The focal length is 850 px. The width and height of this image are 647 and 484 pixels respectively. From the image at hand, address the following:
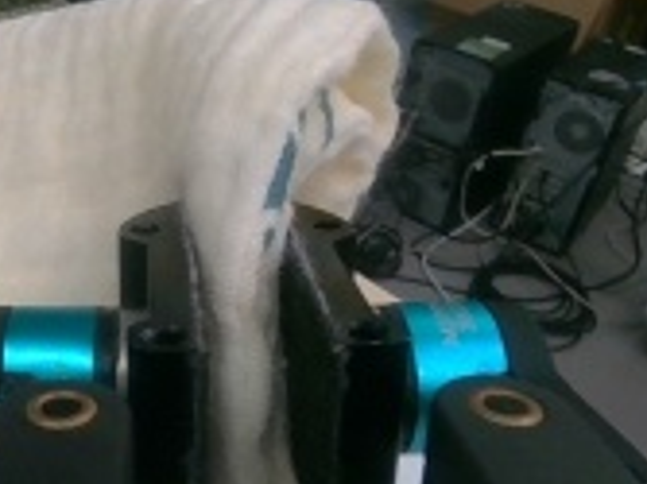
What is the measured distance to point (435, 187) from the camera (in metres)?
1.729

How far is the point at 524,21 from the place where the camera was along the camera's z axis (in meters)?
1.802

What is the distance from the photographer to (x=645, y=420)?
1.452m

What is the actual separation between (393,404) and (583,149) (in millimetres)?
1654

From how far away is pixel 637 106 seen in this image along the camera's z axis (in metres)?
1.661

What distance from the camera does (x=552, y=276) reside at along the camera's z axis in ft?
5.512

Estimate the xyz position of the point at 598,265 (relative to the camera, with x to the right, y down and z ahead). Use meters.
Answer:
(0.523, 0.046, 1.800)

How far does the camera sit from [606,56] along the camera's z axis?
176.8cm

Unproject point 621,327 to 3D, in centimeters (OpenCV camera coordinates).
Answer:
(51.6, 15.2, 164.2)

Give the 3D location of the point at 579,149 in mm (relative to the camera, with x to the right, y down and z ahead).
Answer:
(451, -169, 1664)

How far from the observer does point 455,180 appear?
5.577 ft

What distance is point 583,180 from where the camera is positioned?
1677mm

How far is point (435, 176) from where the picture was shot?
1720mm

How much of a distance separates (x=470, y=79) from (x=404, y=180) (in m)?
0.248
